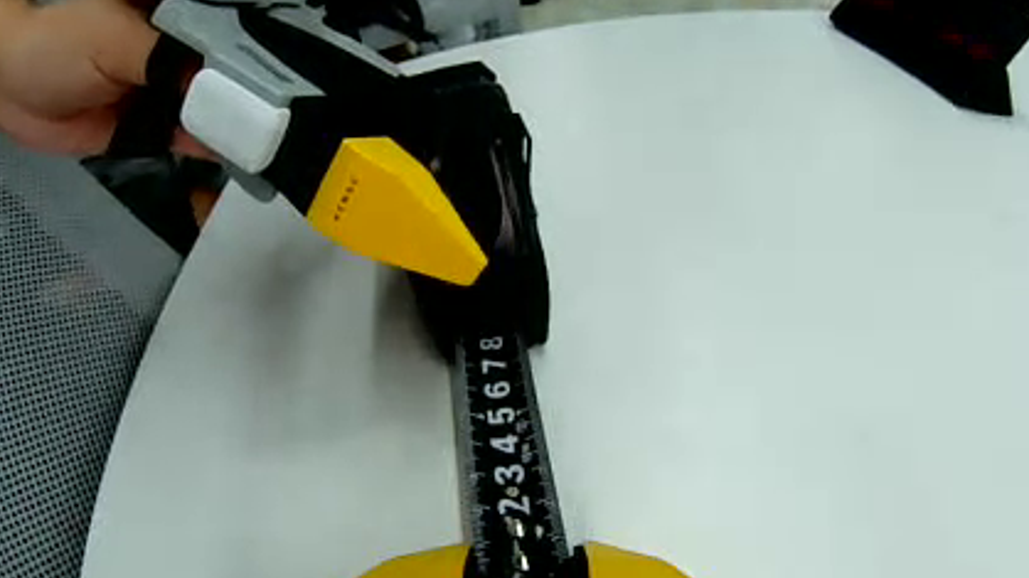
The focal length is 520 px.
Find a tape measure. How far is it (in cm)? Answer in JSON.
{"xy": [510, 495], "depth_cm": 12.2}
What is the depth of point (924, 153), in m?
0.24
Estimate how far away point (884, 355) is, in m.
0.15
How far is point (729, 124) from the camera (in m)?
0.27
